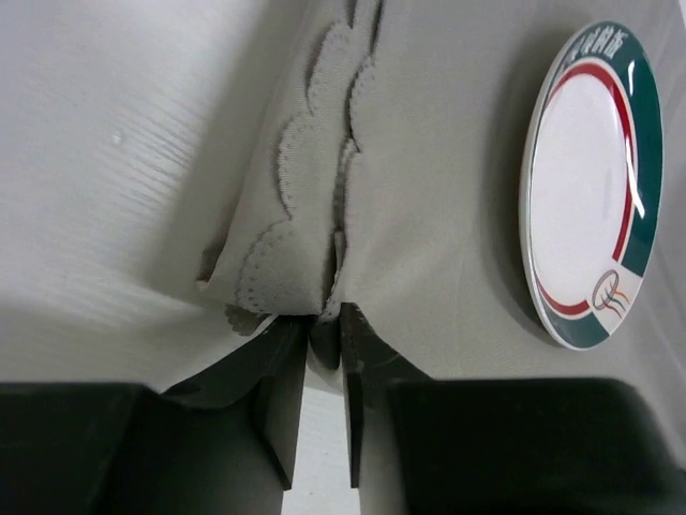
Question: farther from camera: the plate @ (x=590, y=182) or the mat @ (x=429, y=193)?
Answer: The plate is the farther one.

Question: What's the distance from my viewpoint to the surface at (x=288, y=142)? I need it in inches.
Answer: 4.8 inches or so.

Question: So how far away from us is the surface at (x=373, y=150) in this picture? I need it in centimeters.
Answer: Around 15.7 centimeters.

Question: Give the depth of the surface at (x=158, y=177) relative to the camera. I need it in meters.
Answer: It's roughly 0.126 meters from the lens.

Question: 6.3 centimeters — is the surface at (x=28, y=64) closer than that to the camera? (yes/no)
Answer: No

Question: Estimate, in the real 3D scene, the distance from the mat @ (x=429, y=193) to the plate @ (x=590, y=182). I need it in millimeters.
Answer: About 161 millimeters apart.

